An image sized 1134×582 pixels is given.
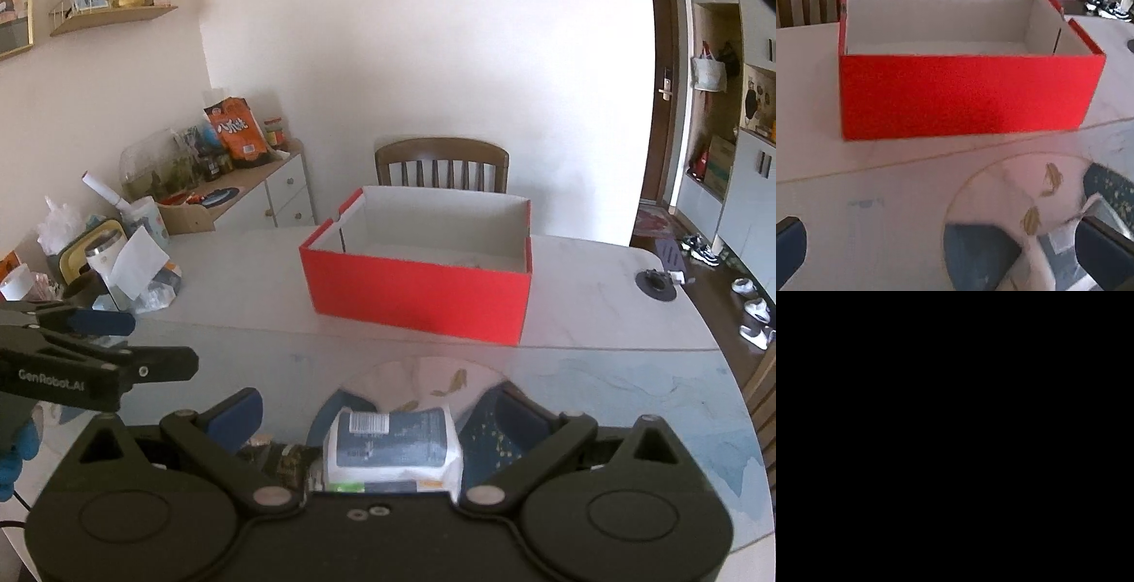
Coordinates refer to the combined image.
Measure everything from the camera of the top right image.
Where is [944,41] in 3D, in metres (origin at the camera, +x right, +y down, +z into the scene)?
(-0.016, -0.153, 0.603)

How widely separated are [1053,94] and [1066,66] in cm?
3.7

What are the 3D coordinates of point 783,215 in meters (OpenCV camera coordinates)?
(-0.155, 0.065, 0.355)

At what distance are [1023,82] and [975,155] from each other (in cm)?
9.2

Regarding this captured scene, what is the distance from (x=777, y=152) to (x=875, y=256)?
16.1 centimetres

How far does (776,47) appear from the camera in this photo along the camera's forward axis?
0.549m

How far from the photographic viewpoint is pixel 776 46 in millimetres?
549

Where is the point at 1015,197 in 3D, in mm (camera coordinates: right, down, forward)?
(60, 51, 409)

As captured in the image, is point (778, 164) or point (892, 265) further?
point (778, 164)

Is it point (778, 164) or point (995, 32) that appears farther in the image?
point (995, 32)

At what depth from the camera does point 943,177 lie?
416mm

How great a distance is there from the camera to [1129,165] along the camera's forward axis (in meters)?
0.463

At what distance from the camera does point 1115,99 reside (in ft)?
1.825

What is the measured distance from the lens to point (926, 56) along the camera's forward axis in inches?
14.71

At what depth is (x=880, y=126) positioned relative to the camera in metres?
0.428

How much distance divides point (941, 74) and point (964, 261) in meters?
0.173

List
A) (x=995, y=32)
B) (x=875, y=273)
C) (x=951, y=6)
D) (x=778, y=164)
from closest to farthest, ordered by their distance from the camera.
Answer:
(x=875, y=273)
(x=778, y=164)
(x=951, y=6)
(x=995, y=32)

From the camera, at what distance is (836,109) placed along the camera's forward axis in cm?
46.8

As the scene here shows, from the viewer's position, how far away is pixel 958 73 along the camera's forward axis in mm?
393

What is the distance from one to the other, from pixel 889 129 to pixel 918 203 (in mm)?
91

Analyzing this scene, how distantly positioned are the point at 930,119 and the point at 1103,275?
0.331 metres

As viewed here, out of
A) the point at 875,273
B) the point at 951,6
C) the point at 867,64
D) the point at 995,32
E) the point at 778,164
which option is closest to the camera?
the point at 875,273
